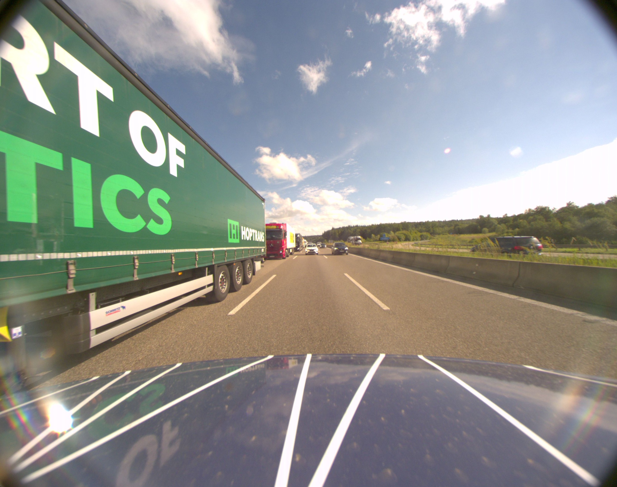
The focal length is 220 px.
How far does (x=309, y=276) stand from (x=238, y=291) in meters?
4.39

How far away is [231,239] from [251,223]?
2.41 metres

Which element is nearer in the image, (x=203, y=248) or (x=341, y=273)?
(x=203, y=248)

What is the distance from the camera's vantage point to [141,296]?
3.78 meters

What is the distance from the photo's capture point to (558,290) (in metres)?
5.74

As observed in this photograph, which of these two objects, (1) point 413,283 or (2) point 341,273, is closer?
(1) point 413,283

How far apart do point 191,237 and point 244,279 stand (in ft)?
13.3

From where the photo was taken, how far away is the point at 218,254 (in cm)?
586

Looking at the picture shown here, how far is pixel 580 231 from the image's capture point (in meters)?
77.3

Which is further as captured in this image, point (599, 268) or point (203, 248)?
point (599, 268)

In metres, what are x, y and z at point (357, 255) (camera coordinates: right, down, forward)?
(5.77, 1.16, 26.28)

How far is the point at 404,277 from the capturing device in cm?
1016

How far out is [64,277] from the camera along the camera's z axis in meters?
2.12

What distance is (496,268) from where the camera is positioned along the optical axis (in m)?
7.75

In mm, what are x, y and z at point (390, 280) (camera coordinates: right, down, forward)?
(3544, 1500, 9518)

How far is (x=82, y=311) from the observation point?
2.72 m

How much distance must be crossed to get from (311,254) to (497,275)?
24250 millimetres

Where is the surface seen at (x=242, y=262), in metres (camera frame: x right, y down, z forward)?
(-2.32, 0.57, 7.50)

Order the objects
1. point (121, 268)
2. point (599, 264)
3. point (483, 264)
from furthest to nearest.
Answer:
point (483, 264), point (599, 264), point (121, 268)

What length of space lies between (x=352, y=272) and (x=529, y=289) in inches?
279

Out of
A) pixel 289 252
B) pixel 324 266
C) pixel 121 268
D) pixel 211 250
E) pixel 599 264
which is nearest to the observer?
pixel 121 268

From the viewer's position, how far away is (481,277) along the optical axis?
27.2 ft

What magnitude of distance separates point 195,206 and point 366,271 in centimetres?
974
